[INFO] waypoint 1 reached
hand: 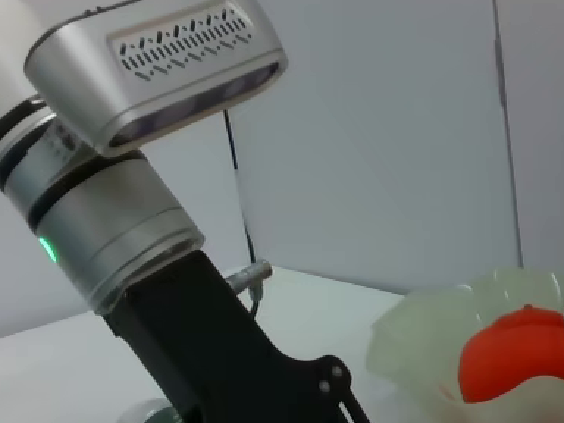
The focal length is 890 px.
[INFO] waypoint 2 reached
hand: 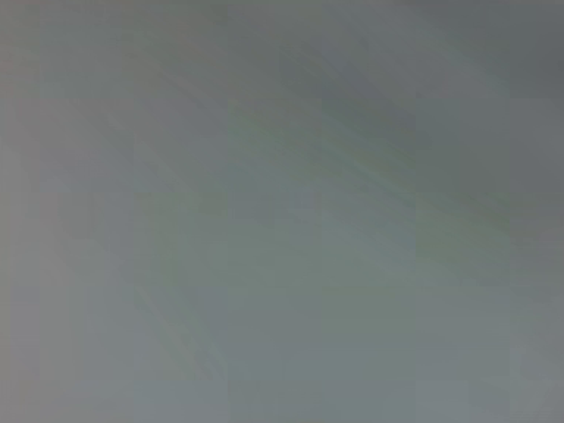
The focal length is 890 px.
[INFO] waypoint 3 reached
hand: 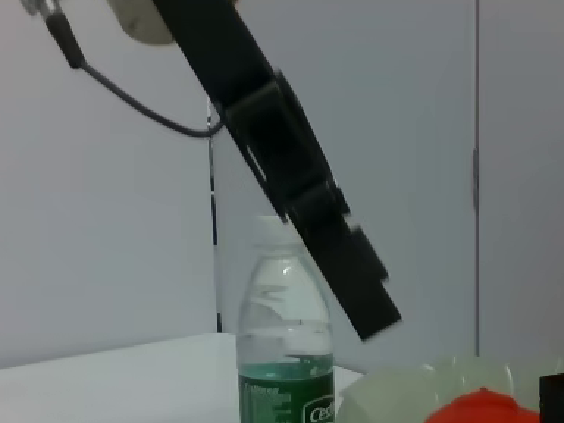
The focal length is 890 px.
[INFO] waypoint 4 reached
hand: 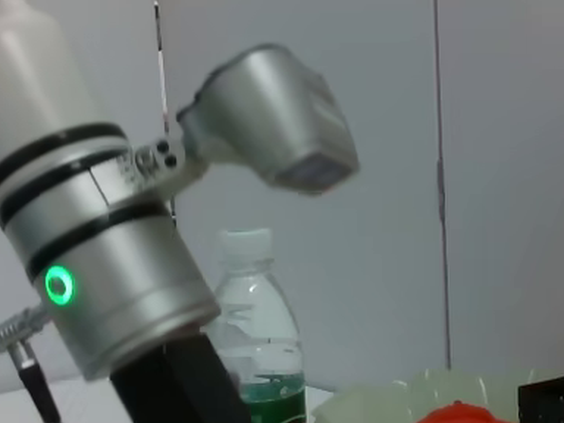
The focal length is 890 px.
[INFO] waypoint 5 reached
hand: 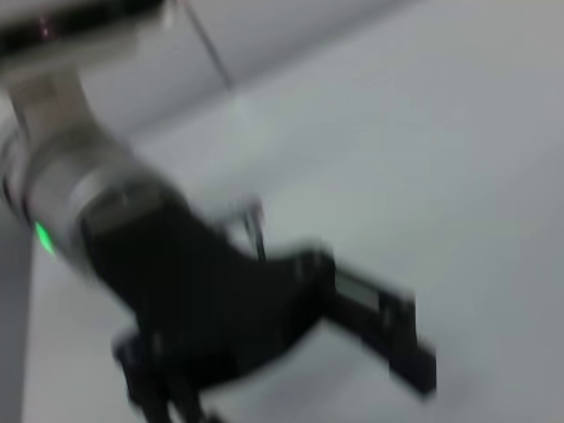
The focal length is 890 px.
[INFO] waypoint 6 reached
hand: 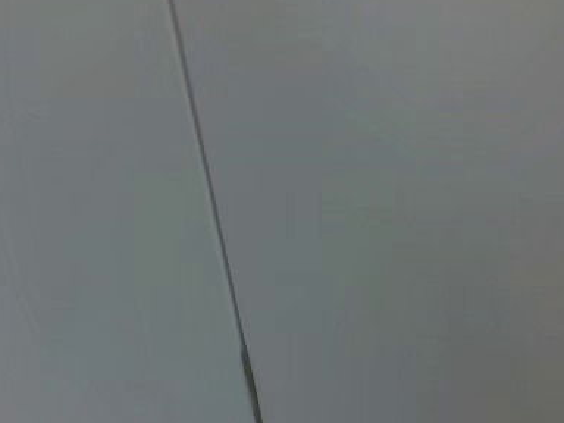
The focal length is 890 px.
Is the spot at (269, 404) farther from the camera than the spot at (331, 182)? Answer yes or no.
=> Yes
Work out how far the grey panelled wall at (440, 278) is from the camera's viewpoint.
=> That's 38.2 centimeters.
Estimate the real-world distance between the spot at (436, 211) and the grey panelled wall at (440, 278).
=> My estimate is 3.0 centimeters.
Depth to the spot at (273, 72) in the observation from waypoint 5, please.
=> 82.3 centimeters or so.
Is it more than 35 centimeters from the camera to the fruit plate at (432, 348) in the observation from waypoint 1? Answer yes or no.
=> Yes
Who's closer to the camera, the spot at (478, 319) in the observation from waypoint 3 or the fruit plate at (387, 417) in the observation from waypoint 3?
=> Closer: the fruit plate at (387, 417) in the observation from waypoint 3
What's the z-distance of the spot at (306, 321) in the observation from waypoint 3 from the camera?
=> Maybe 52.5 centimeters.
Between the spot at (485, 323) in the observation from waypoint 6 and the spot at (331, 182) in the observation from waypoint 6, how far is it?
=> It's about 9.9 centimeters.
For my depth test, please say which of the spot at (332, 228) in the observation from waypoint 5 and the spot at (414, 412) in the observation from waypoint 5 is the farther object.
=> Probably the spot at (332, 228) in the observation from waypoint 5.
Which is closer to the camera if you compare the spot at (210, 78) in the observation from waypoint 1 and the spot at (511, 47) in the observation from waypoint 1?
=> The spot at (210, 78) in the observation from waypoint 1, it seems.
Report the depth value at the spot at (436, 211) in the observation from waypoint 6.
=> 37.6 centimeters from the camera.
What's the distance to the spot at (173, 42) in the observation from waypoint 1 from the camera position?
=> Close to 29.3 centimeters.
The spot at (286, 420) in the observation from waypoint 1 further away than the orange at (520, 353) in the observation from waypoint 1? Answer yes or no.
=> No
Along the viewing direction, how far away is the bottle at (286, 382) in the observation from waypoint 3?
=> About 51.9 centimeters.
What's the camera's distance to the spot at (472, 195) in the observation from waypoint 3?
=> That's 71.3 centimeters.
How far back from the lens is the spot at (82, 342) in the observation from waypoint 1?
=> The spot at (82, 342) in the observation from waypoint 1 sits about 82.6 centimeters away.
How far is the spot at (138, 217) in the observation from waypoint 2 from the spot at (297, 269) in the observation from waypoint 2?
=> About 4.0 centimeters apart.
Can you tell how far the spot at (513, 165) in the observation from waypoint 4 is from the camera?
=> Estimated at 64.2 centimeters.
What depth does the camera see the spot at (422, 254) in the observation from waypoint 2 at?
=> The depth is 22.5 centimeters.
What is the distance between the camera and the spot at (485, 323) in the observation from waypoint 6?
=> 36.9 centimeters, roughly.
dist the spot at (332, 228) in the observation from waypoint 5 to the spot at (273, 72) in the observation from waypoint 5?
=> It's about 28.6 centimeters.
